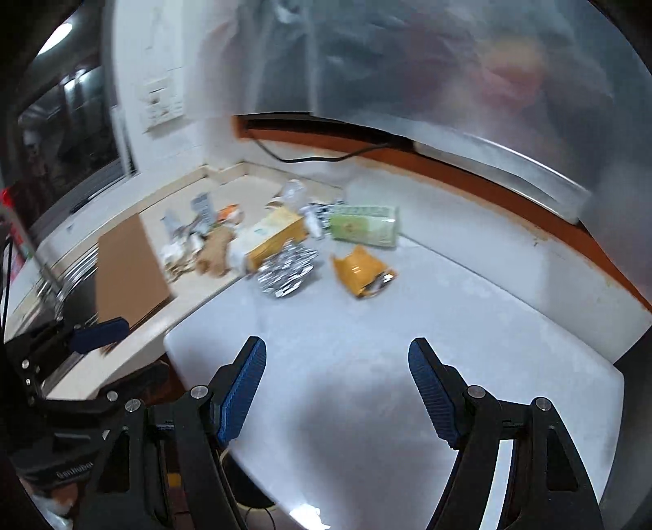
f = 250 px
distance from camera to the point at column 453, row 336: 305 millimeters.
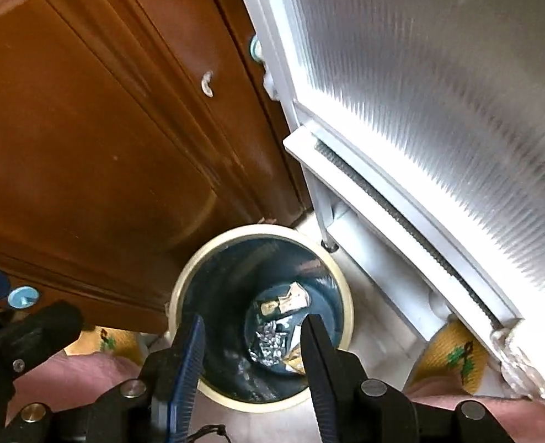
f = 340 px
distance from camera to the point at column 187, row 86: 293 millimeters.
